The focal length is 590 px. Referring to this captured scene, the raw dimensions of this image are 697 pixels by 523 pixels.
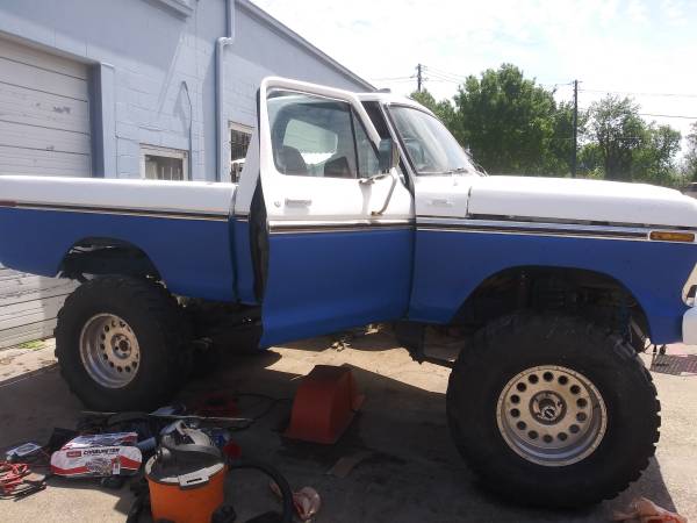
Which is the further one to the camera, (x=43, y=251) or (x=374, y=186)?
(x=43, y=251)

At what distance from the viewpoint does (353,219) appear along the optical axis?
11.4 ft

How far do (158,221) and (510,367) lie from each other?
2.39 meters

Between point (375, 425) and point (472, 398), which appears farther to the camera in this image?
point (375, 425)

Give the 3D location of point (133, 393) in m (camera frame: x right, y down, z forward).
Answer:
(-1.49, 0.91, 4.06)

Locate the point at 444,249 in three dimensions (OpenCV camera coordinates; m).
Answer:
(0.56, -0.07, 3.42)

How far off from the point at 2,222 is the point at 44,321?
2.18 metres

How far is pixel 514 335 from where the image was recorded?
3193mm

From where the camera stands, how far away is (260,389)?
4.96 metres

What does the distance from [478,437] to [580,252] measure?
114 cm

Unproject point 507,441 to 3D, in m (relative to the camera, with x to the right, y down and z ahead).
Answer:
(0.87, 0.98, 3.21)

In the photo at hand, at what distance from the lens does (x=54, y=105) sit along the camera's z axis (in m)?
6.18

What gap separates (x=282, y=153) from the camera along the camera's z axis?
3.54 meters

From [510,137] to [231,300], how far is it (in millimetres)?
24375

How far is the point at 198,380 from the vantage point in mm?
5184

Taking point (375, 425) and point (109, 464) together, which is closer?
point (109, 464)

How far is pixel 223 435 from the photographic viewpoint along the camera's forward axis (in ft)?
12.0

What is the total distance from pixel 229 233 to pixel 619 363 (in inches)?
92.1

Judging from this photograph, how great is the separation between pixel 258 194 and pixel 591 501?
2532 millimetres

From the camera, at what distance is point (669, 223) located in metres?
2.98

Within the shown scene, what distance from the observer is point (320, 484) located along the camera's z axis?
3.38m
